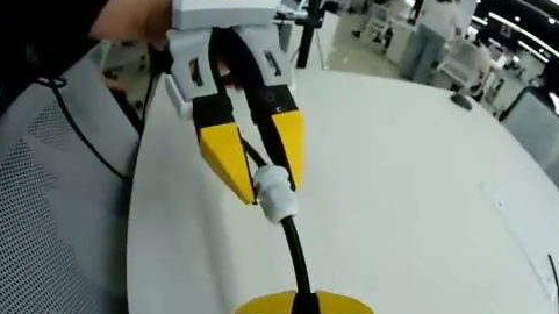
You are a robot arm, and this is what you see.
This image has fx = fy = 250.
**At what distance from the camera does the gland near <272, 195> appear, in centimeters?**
13.0cm

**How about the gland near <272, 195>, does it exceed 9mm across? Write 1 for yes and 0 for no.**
1

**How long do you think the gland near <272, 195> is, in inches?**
1.2in

